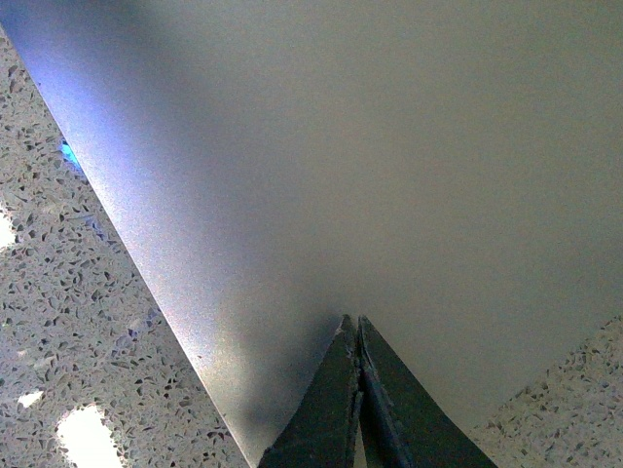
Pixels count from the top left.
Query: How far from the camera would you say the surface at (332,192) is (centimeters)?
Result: approx. 11.8 centimeters
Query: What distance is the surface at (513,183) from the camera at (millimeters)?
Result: approx. 129 millimeters
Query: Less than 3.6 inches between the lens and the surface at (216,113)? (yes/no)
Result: no
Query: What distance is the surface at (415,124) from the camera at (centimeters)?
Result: approx. 12.7 centimeters
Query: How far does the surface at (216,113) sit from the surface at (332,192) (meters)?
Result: approx. 0.043 meters
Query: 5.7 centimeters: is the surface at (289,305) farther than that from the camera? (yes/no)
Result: yes
